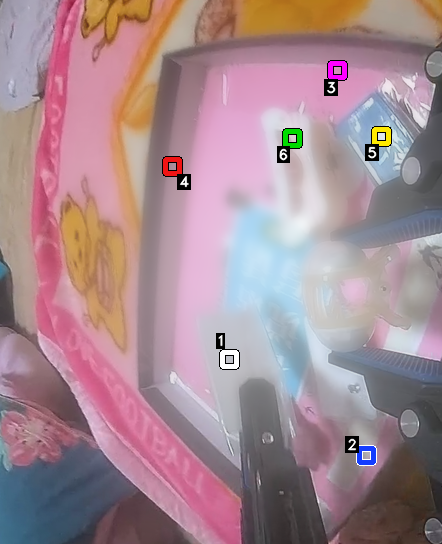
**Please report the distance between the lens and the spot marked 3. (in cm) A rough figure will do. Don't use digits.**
Seventeen centimetres

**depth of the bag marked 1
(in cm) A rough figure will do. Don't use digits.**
Twenty centimetres

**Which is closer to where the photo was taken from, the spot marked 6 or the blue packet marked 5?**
The blue packet marked 5

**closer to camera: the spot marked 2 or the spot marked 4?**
The spot marked 2

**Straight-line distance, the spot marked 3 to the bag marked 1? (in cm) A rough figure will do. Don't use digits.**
Seventeen centimetres

